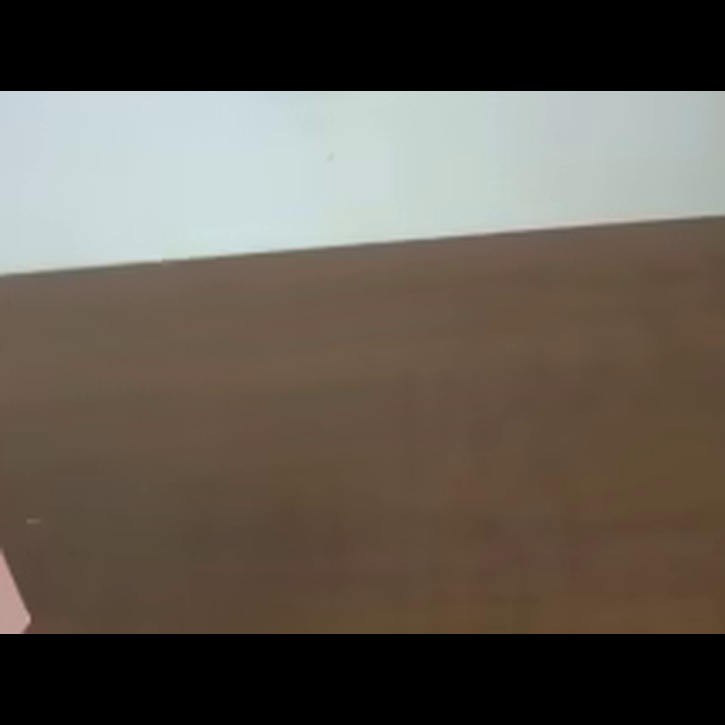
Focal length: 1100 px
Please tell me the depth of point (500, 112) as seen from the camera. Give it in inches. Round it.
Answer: approx. 23 in
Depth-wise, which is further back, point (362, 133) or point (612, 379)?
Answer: point (362, 133)
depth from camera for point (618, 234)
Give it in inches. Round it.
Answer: approx. 24 in
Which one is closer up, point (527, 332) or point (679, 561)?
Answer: point (679, 561)
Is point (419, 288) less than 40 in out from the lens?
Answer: yes
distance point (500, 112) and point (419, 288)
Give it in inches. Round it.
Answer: approx. 4 in
